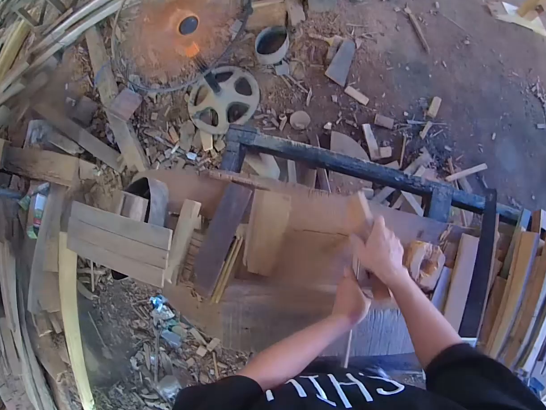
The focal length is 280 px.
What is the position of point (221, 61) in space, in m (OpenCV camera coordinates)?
(-0.327, -0.809, 1.420)

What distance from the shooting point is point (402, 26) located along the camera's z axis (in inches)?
51.69

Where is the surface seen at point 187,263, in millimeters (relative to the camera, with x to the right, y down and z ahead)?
(-210, 140, 637)

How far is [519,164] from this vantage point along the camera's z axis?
1161 mm

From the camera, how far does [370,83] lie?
1291mm

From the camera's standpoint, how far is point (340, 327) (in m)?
0.404

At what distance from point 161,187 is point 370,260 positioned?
50.5 centimetres

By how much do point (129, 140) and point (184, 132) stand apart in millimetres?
339

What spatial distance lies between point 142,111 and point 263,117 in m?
0.741

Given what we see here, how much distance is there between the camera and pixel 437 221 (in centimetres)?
58.9

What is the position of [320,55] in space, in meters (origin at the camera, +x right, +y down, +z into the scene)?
(0.233, -0.816, 1.332)

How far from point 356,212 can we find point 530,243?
0.480 m

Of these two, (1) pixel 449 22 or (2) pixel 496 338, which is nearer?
(2) pixel 496 338

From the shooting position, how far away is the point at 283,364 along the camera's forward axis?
32.4 cm

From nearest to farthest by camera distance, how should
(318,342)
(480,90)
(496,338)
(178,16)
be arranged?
1. (318,342)
2. (496,338)
3. (178,16)
4. (480,90)

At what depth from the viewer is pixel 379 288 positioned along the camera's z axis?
502mm

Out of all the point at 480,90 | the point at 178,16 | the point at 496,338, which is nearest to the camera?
the point at 496,338

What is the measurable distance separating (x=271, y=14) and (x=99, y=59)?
1188 mm

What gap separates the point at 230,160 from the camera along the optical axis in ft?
2.220

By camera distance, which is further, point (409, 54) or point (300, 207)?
point (409, 54)

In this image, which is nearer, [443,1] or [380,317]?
[380,317]

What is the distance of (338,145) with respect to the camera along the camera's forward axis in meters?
1.302

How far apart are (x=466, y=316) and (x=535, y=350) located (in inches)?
10.94
